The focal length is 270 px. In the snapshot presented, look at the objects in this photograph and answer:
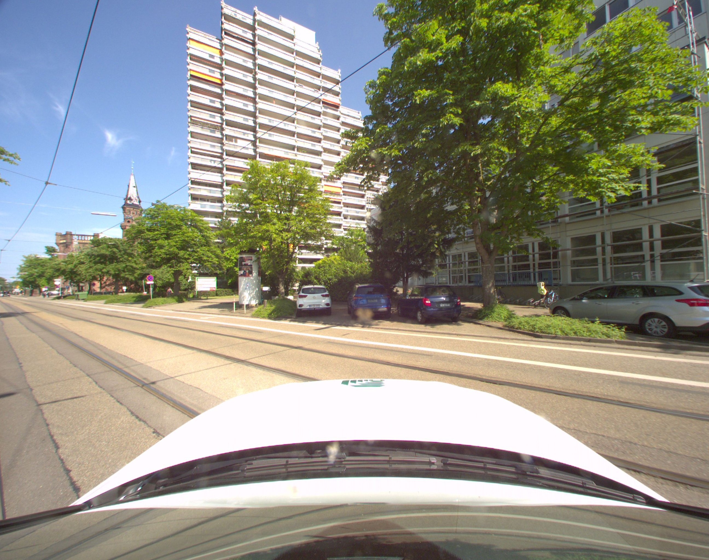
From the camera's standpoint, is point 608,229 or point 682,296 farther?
point 608,229

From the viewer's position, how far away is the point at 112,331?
9.67 metres

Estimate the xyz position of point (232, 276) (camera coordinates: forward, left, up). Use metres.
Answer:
(40.05, 19.19, 0.23)

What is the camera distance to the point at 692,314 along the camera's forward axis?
6.26 meters

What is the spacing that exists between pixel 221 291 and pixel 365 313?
3536 centimetres

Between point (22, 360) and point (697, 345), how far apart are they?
47.8ft

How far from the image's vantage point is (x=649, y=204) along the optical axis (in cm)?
1327

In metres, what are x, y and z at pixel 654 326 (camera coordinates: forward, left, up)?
(6.88, -7.65, -1.24)

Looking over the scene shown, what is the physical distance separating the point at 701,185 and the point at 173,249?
3583cm

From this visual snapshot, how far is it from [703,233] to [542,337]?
11.3 meters

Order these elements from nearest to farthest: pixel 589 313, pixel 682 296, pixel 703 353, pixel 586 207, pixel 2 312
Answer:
pixel 703 353 < pixel 682 296 < pixel 589 313 < pixel 586 207 < pixel 2 312

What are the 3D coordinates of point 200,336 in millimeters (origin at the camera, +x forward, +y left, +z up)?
(8322, 4990, -1798)

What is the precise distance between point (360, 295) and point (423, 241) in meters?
6.21

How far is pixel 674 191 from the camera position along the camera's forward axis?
1189cm

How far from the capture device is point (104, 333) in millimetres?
9306

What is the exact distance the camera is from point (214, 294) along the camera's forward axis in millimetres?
39249

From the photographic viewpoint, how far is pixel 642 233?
1335cm

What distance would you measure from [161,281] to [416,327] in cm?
4639

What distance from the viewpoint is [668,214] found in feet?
40.7

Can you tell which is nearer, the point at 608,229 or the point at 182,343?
the point at 182,343

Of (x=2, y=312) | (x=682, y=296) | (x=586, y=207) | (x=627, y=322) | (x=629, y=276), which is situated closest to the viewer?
(x=682, y=296)

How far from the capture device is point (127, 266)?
45.7m

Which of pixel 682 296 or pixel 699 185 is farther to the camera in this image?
pixel 699 185
